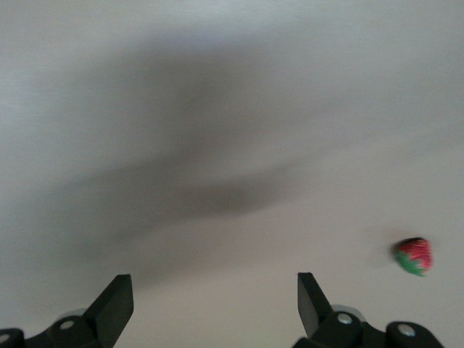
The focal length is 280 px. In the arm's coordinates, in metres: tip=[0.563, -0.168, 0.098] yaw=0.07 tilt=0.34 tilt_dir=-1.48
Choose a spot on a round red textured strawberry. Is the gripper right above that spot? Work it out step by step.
Round red textured strawberry: pixel (413, 254)
Where the gripper would land: (219, 191)
Offset right in the picture ≈ 0.192 m
Offset up in the picture ≈ -0.069 m
Picture right, in the arm's axes = (cos(yaw), sin(yaw)) = (cos(0.07), sin(0.07)) = (0.998, 0.070)
Picture up, in the arm's axes = (-sin(yaw), cos(yaw)) = (-0.070, 0.998)
Move = offset right × picture right + offset up × picture up = 0.192 × (0.998, 0.070) + (-0.069) × (-0.070, 0.998) = (0.196, -0.055) m
Target = tip + move = (0.563, -0.168) + (0.196, -0.055) = (0.759, -0.223) m
Distance to move = √(0.196² + (-0.055)²) = 0.204 m
Lined up (within 0.02 m)? 0.204 ≥ 0.02, so no
